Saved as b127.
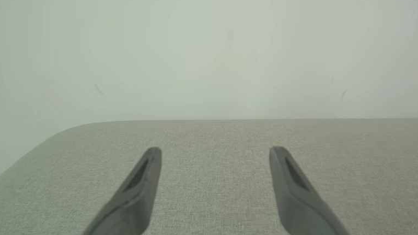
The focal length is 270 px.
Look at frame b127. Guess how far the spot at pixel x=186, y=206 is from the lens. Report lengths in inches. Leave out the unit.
10.5
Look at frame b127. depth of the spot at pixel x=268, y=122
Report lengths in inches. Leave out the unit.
18.2
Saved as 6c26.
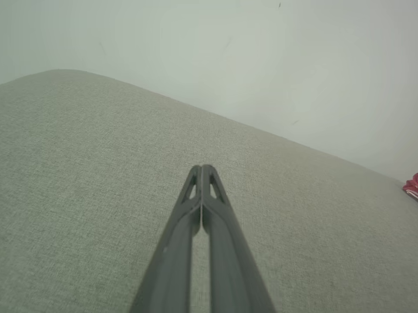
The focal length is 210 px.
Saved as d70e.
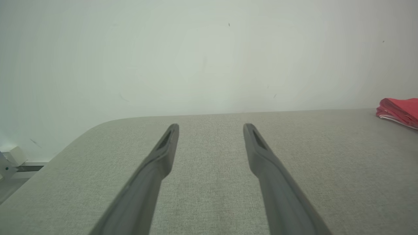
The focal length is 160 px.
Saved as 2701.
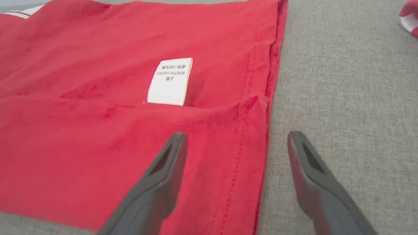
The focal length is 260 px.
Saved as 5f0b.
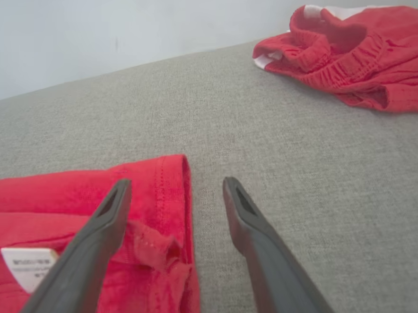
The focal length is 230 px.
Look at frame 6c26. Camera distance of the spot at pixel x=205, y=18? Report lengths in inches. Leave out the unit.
20.3
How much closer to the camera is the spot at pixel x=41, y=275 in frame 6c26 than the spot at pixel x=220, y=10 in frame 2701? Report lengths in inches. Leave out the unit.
5.8
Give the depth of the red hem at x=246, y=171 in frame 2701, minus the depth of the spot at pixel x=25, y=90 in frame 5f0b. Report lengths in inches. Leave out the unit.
-14.7
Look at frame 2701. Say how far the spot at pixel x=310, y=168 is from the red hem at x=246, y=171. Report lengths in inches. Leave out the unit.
2.2
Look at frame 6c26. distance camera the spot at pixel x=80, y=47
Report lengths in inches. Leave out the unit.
21.7
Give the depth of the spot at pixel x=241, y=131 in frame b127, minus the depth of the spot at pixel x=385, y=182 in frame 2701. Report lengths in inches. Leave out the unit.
12.2
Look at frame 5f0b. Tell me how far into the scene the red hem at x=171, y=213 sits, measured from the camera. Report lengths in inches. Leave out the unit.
5.1
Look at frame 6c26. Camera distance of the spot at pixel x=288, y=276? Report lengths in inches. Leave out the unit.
7.6
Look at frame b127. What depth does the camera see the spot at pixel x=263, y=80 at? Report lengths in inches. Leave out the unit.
24.8
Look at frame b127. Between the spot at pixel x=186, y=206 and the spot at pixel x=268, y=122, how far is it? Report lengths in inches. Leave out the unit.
9.8
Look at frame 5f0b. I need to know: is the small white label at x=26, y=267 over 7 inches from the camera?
no
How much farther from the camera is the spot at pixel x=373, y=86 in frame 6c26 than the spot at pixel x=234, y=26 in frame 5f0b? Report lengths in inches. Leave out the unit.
3.9
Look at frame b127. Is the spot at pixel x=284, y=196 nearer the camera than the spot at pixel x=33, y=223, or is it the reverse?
spot at pixel x=284, y=196
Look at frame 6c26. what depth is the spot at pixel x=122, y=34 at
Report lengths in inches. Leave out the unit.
21.0
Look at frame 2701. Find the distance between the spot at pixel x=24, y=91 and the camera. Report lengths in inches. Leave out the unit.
9.6
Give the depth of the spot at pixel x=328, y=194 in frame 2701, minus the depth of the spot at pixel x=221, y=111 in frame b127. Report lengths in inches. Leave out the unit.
-23.3
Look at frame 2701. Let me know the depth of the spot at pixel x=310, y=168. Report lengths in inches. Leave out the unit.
3.3
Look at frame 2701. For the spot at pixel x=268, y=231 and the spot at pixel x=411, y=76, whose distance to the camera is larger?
spot at pixel x=411, y=76
